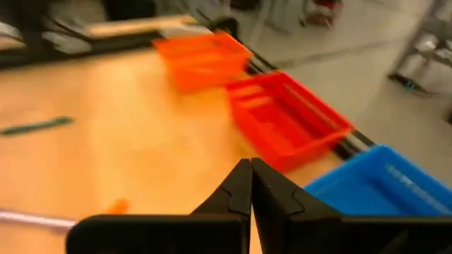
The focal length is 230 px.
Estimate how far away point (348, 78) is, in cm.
219.3
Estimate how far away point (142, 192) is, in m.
0.263
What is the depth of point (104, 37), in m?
0.528
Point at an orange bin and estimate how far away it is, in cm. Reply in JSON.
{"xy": [217, 61], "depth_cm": 39.2}
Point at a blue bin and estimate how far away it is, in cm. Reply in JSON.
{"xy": [377, 186], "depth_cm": 27.2}
